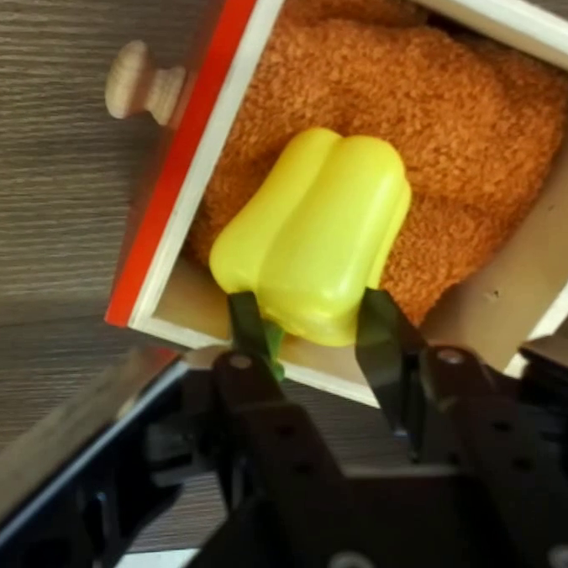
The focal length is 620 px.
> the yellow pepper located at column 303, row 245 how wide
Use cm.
4.1 cm, roughly.
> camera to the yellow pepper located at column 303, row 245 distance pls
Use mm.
About 164 mm.
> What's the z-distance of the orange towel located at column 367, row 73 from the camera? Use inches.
About 6.9 in.
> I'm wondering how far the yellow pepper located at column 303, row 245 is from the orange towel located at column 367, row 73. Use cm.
About 5.4 cm.
